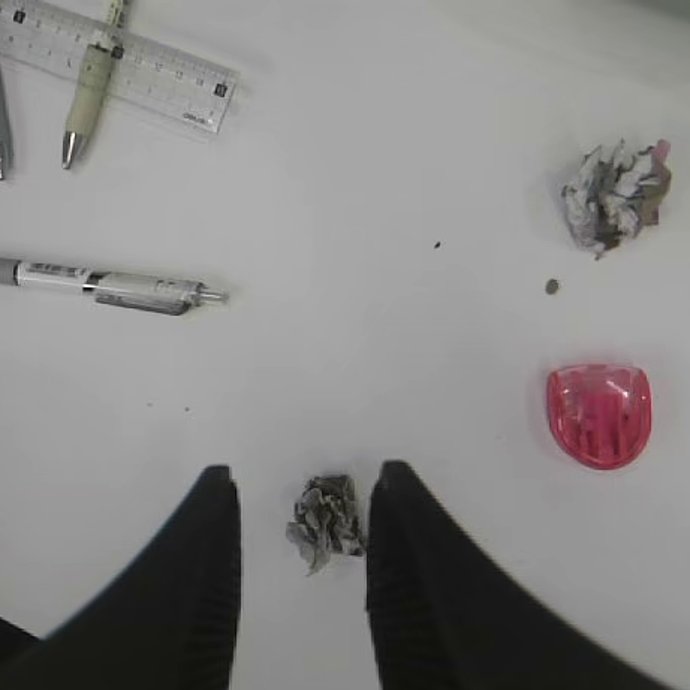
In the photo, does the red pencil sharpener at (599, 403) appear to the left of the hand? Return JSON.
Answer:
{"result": false}
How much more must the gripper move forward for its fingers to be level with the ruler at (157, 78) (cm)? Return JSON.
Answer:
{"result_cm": 25}
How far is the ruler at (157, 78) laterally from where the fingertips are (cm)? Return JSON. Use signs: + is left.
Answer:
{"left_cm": 6}
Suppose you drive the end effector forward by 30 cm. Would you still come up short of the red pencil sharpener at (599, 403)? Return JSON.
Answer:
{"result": false}
